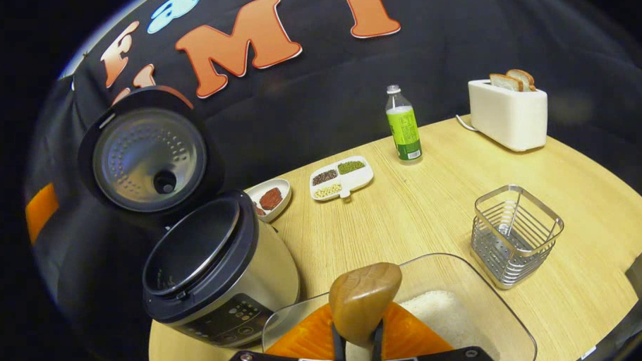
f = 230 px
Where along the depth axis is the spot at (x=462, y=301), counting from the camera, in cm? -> About 17.1 cm
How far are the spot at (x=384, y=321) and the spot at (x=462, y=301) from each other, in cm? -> About 15.2 cm
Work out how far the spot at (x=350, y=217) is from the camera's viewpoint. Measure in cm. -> About 41.6 cm
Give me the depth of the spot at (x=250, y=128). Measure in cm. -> About 68.2 cm
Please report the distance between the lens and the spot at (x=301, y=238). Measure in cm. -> About 41.8 cm
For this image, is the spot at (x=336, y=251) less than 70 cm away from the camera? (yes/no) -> Yes
